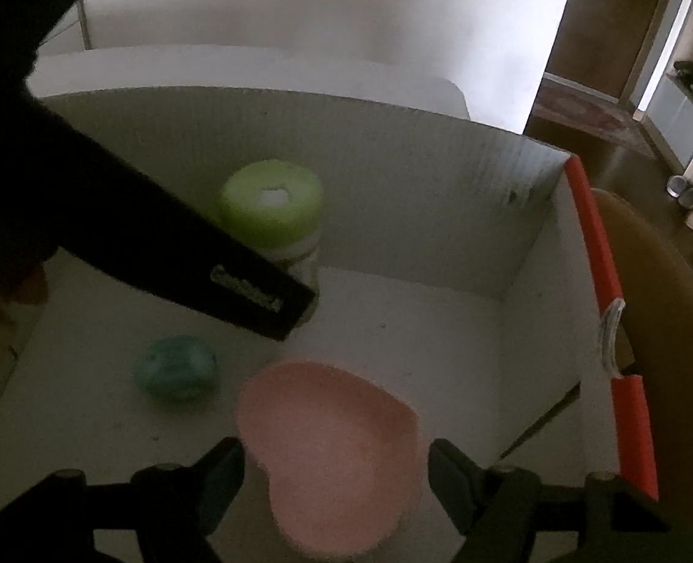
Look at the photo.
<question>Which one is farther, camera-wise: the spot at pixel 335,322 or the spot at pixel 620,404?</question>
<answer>the spot at pixel 335,322</answer>
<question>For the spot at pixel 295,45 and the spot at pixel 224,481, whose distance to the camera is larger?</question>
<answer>the spot at pixel 295,45</answer>
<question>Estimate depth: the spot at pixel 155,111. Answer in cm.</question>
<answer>approx. 20.2 cm</answer>
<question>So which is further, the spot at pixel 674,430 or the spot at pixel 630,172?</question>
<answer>the spot at pixel 630,172</answer>
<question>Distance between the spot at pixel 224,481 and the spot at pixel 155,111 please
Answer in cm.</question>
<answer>approx. 17.9 cm</answer>
